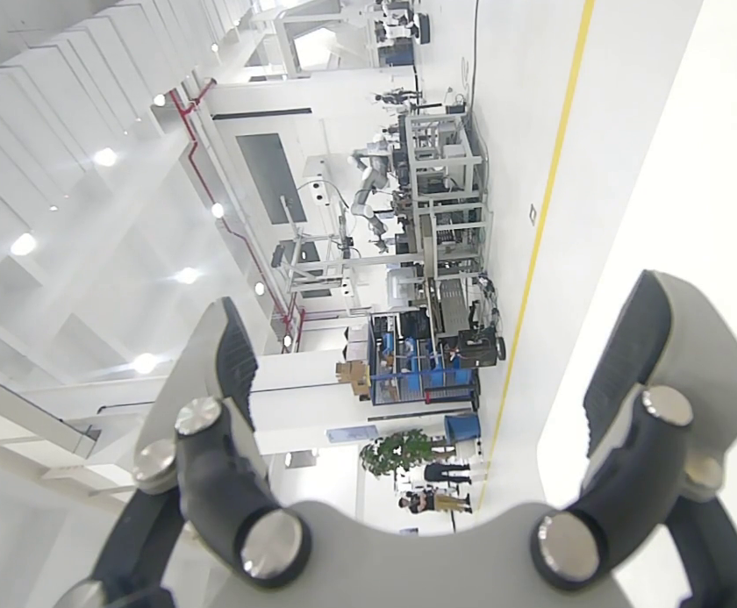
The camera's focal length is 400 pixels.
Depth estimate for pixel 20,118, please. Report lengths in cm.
305.6 centimetres
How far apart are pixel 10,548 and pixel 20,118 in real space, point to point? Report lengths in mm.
4210 millimetres
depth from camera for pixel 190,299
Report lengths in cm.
585.1 centimetres
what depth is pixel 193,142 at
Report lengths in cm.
551.8 centimetres
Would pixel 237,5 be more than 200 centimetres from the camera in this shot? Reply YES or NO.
YES
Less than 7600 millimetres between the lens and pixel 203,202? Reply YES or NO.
YES
